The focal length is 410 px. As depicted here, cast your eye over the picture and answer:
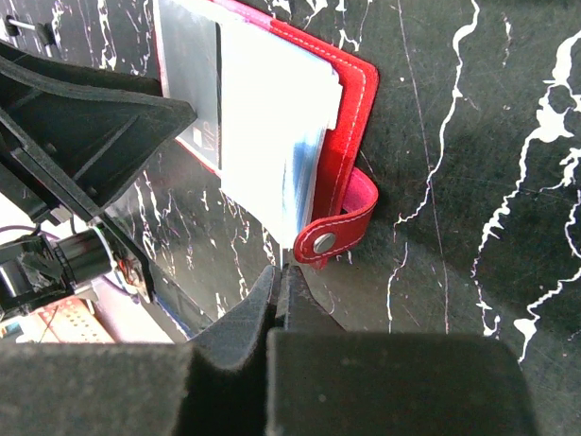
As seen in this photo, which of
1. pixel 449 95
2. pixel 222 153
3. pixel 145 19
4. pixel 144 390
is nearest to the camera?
pixel 144 390

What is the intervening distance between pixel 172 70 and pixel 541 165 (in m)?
0.201

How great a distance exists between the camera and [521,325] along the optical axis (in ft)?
0.454

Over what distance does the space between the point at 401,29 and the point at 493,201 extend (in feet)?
0.209

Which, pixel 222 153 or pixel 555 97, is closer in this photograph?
pixel 555 97

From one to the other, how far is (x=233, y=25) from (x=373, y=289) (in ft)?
0.440

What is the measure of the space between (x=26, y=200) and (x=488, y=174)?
20.1cm

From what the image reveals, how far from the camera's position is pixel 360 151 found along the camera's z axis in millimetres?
166

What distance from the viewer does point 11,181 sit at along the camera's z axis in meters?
0.190

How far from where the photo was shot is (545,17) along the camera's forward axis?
4.03 inches

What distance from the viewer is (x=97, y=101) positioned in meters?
0.202

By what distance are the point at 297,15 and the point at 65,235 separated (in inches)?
19.52

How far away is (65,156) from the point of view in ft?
0.664

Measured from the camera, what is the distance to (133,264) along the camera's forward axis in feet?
1.636

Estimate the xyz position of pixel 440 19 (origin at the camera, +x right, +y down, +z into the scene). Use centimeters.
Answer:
(4.6, -6.0, 12.3)

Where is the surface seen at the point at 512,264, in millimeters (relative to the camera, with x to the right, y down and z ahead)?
(74, 15, 133)

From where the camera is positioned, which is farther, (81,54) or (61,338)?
(61,338)

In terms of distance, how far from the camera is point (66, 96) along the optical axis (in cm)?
19.2

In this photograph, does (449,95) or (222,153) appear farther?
(222,153)

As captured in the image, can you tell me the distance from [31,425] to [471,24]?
0.435ft

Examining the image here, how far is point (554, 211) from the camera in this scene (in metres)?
0.117

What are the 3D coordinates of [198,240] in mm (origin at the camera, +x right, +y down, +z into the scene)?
(-72, 18, 326)

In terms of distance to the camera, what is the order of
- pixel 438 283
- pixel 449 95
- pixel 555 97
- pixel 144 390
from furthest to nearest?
pixel 438 283 → pixel 449 95 → pixel 555 97 → pixel 144 390
